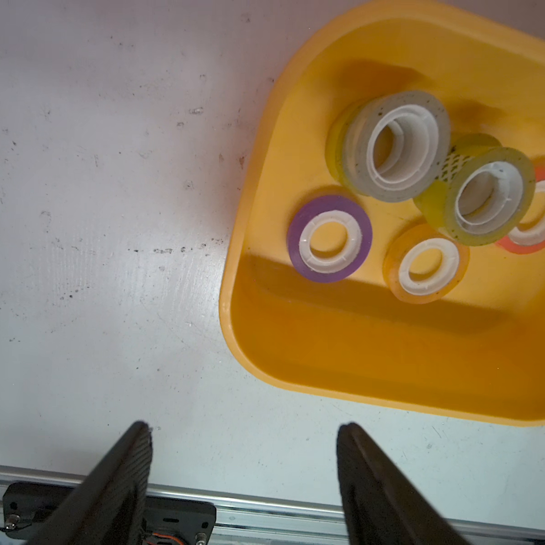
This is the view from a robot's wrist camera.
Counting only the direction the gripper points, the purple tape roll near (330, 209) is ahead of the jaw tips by 11.7 centimetres.
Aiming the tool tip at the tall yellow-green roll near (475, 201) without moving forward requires 13.1 centimetres right and 4.3 centimetres up.
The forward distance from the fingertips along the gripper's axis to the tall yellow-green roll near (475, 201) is 10.5 centimetres.
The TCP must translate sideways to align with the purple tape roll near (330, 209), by 5.4 centimetres right.
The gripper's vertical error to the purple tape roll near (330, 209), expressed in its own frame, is 3.5 centimetres up.
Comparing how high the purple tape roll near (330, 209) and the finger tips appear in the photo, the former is higher.
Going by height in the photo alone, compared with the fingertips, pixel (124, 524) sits lower.
